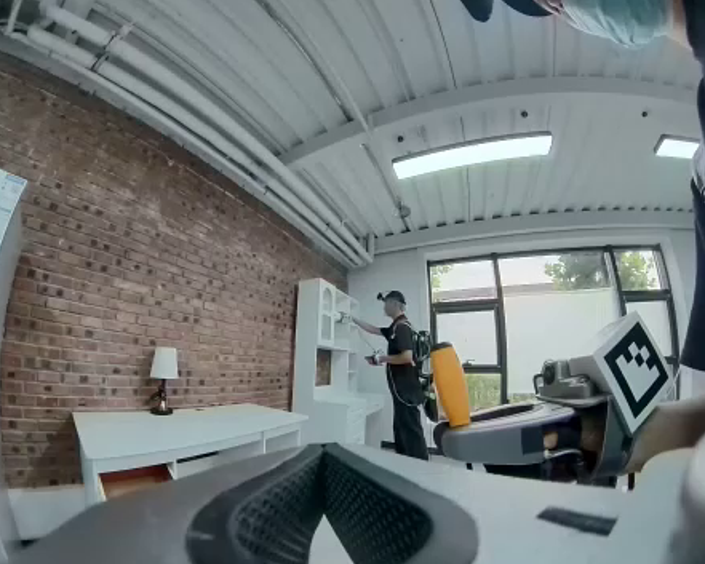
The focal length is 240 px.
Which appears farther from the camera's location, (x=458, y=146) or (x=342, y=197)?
(x=342, y=197)

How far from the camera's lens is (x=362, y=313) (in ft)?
11.584

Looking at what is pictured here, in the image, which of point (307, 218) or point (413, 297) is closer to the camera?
point (307, 218)

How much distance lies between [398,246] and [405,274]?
403mm

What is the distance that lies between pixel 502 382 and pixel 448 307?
49.11 inches

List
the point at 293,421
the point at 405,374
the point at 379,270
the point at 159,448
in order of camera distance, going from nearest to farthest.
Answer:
the point at 159,448 → the point at 293,421 → the point at 405,374 → the point at 379,270

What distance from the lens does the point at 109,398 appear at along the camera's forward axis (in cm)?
79.1

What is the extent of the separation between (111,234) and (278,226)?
1578 mm

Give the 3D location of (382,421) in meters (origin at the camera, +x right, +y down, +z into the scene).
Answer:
(0.435, 1.769, 2.792)

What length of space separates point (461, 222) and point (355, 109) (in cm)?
228.9

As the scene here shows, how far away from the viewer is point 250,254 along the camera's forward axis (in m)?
1.993

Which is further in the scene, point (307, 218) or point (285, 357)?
point (307, 218)

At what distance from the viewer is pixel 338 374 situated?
8.963ft

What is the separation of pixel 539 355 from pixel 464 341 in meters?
1.025

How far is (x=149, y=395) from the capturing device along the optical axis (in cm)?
100.4

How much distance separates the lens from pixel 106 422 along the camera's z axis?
0.637 metres

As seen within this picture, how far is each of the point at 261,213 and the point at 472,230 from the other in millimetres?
2657

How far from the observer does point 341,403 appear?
1907mm

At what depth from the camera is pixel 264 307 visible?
2.057 m

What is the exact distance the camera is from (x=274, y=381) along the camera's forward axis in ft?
6.602

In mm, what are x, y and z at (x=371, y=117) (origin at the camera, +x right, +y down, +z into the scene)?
(180, -1323, 1828)

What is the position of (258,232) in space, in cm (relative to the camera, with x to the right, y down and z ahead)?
(-85.3, -47.7, 213.3)

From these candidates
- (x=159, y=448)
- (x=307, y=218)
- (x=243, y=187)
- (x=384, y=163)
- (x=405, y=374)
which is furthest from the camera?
(x=307, y=218)
